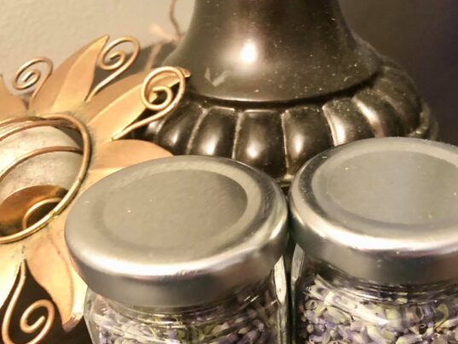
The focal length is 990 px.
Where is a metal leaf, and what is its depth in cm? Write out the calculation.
Position in the image: (57, 272)
Opposite edges: (44, 231), (75, 325)
Apparent span = √((75 - 44)² + (325 - 231)²) = 99 px
Actual span ≈ 2.4 cm
Distance = focal length · actual span / apparent span = 990 · 2.4 / 99 = 24.0 cm
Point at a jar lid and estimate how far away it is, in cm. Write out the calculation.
Position in the image: (176, 230)
Opposite edges: (69, 246), (286, 217)
Apparent span = √((286 - 69)² + (246 - 217)²) = 219 px
Actual span ≈ 4.7 cm
Distance = focal length · actual span / apparent span = 990 · 4.7 / 219 = 21.2 cm
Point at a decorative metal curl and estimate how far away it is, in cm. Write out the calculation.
Position in the image: (156, 92)
Opposite edges: (114, 139), (179, 68)
Apparent span = √((179 - 114)² + (139 - 68)²) = 96 px
Actual span ≈ 2.5 cm
Distance = focal length · actual span / apparent span = 990 · 2.5 / 96 = 25.8 cm
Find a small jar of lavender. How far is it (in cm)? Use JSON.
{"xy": [186, 294], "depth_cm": 20.4}
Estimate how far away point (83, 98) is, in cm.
27.6
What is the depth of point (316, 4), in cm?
26.0
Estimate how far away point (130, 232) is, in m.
0.21
